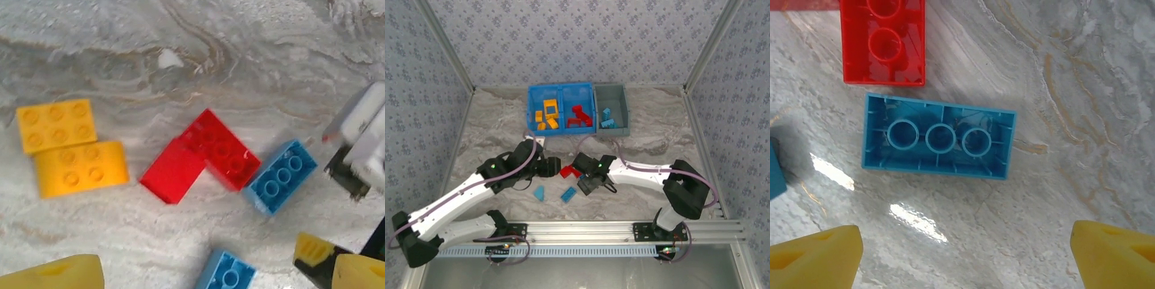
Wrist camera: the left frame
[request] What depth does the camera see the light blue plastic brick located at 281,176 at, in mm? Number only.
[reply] 294
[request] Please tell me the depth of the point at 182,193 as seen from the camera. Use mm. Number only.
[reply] 252
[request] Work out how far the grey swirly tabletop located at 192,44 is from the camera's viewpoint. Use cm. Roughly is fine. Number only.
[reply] 31
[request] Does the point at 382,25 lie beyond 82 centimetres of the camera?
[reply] no
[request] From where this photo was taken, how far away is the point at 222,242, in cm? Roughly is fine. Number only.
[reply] 29
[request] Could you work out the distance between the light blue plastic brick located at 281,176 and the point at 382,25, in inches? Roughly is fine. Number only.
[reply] 9
